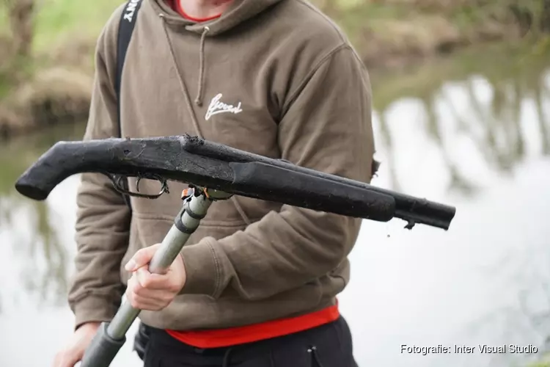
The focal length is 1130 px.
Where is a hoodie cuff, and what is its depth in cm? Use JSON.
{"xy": [201, 269], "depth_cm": 176.0}
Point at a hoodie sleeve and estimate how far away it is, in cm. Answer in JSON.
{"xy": [99, 205], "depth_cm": 210.0}
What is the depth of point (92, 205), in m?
2.099
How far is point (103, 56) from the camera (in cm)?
202.9
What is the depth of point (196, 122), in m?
1.881
